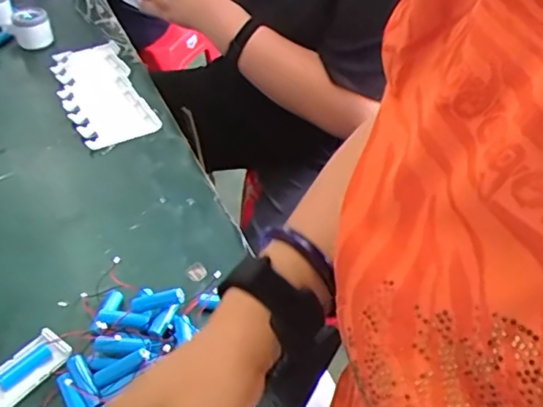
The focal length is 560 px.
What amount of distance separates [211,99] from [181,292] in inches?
26.27

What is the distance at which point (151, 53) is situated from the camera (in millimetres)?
1526

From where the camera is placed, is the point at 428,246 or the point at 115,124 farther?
the point at 115,124

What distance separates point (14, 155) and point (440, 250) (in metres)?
0.665

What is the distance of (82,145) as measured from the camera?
733 millimetres

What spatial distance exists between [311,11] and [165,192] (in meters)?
0.357

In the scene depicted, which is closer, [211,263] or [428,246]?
[428,246]

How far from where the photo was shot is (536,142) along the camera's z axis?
0.161m

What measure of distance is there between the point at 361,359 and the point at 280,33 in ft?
2.168

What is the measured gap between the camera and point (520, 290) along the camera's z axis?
167 millimetres

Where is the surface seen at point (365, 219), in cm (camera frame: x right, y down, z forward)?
(3.8, 0.7, 22.8)

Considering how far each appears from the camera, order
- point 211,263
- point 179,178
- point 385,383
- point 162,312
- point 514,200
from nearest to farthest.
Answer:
point 514,200, point 385,383, point 162,312, point 211,263, point 179,178

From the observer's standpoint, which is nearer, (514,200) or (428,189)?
(514,200)

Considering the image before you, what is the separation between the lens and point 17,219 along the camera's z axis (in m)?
0.636

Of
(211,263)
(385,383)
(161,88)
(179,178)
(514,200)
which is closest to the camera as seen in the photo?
(514,200)

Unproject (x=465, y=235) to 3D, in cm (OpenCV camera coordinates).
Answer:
(6.6, 1.1, 19.0)

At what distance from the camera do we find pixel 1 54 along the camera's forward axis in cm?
90.2

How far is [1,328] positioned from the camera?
1.736ft

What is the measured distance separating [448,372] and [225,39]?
1008 mm

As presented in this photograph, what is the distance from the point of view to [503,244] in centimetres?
17.4

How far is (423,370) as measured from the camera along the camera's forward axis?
0.195m

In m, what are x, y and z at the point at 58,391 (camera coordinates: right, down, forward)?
(-0.181, 0.160, 0.472)
